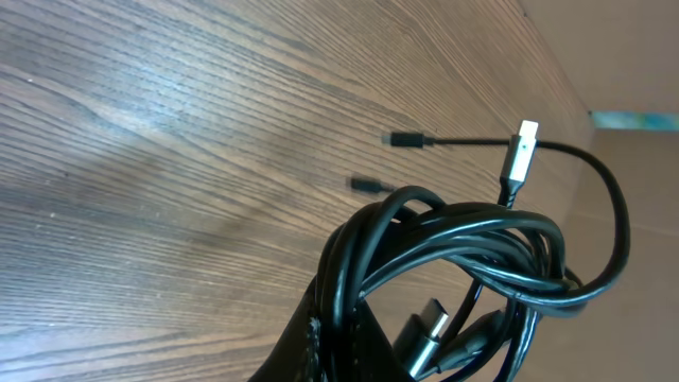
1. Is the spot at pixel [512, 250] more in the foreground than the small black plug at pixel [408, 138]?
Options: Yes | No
Yes
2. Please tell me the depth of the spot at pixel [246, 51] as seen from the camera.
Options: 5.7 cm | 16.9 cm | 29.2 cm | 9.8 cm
29.2 cm
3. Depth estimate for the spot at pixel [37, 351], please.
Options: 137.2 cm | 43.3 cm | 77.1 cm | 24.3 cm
24.3 cm
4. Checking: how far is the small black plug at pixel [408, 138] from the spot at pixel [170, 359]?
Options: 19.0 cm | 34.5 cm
34.5 cm
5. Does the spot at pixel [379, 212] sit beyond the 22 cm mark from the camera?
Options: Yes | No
No
